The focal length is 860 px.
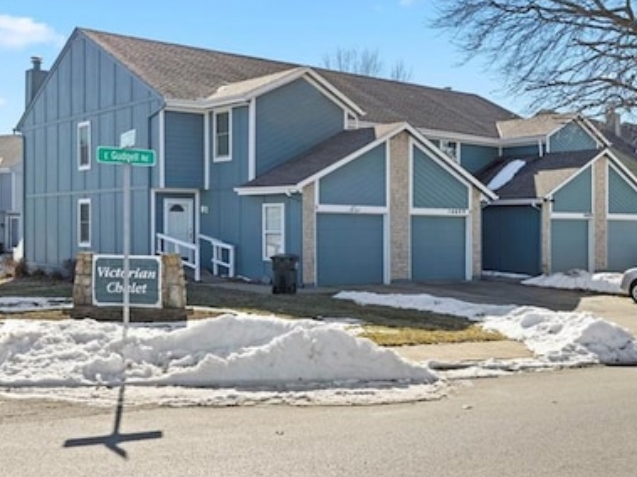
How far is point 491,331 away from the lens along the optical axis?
1506 centimetres

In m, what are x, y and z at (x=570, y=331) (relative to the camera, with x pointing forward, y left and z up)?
(13.63, -4.04, -1.50)

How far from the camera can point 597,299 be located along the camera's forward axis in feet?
74.2

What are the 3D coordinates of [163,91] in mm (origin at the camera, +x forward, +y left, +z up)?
(26175, 4669, 4457)

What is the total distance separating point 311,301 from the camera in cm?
1934

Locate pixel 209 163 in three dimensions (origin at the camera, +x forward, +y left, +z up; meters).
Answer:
(26.94, 3.39, 2.34)

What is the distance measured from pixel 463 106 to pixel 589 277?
13.9 m

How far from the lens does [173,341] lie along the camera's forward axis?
1106 centimetres

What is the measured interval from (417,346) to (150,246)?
15.3 metres

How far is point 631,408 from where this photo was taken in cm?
895

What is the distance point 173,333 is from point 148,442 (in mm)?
3857

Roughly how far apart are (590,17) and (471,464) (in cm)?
1966

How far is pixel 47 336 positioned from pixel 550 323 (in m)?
8.06

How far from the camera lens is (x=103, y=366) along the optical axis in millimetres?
10311

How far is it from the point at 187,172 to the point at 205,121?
5.66ft

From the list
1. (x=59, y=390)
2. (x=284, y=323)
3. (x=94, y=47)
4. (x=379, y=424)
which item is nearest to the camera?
(x=379, y=424)

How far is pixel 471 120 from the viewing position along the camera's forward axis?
35.7 m

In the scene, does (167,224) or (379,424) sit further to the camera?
(167,224)

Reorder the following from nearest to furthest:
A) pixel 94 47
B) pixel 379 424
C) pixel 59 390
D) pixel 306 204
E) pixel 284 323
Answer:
1. pixel 379 424
2. pixel 59 390
3. pixel 284 323
4. pixel 306 204
5. pixel 94 47

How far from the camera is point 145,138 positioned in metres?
26.9

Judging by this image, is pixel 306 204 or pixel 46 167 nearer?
pixel 306 204

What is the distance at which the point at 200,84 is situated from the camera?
91.6ft

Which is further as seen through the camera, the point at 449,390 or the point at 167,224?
the point at 167,224
